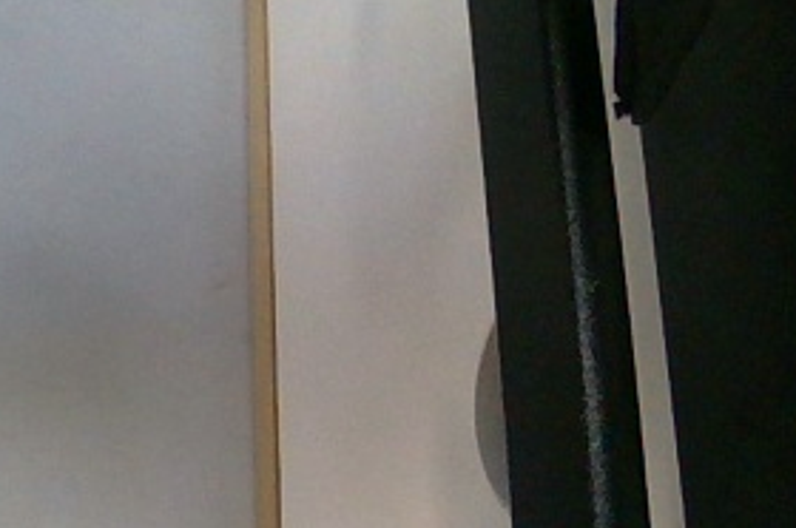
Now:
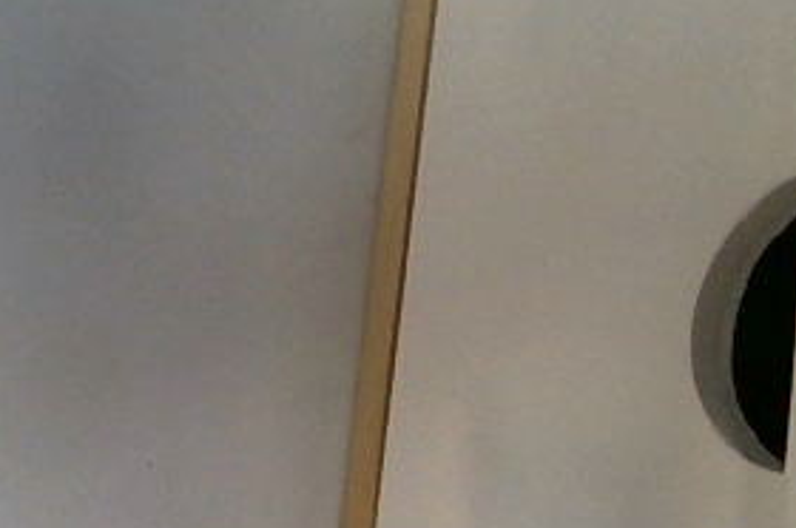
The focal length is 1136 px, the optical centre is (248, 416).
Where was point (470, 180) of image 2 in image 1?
[314, 311]
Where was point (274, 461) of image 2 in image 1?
out of view
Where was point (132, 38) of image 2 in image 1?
[5, 236]
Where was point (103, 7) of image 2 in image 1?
out of view
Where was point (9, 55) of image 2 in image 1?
out of view
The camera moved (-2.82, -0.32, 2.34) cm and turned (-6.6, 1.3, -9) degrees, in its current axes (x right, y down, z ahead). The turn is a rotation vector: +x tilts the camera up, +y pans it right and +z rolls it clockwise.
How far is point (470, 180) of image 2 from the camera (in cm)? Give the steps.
In image 1: (314, 311)
Lens distortion: small
With the camera's turn undone = (314, 311) rotated by (6.6, -1.3, 9) degrees = (315, 188)
Shift in x = 315 - 470 = -155 px
Pixels from centre = 315 - 248 = 67 px
Depth = (focal length × move right - pixels from centre × move ahead) / shift = (1136 × (-2.82) - 67 × 2.34) / (-155) = (-3203.52 - 156.78) / (-155) = -3360.3 / (-155) = 21.7 cm
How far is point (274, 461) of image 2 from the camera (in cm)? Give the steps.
In image 1: out of view, so can't triangulate
Depth ≈ 23.4 cm
